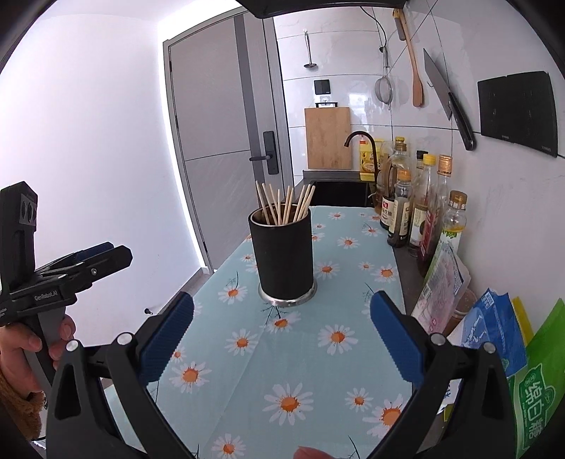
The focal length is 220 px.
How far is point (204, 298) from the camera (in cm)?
42.7
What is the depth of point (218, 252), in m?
1.846
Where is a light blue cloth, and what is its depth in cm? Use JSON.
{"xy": [318, 361], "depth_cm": 27.6}
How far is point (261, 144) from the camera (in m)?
1.285
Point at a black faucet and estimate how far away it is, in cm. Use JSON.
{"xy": [357, 132], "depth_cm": 89.6}
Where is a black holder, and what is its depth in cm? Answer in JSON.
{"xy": [283, 249], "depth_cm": 34.2}
